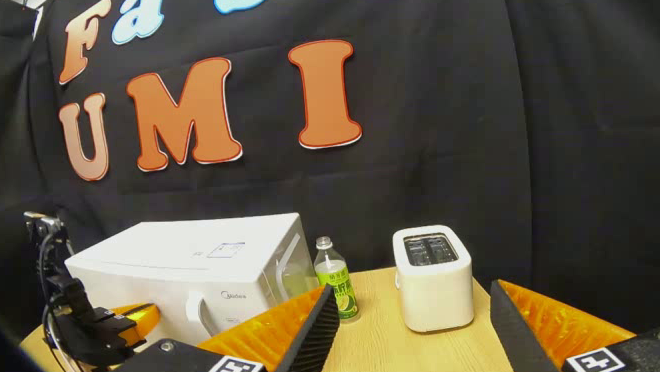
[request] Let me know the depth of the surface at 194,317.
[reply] 36.5 centimetres
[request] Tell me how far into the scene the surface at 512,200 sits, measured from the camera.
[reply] 79.7 centimetres
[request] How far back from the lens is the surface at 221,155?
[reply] 82.5 centimetres
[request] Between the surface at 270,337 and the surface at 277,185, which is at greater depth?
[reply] the surface at 277,185
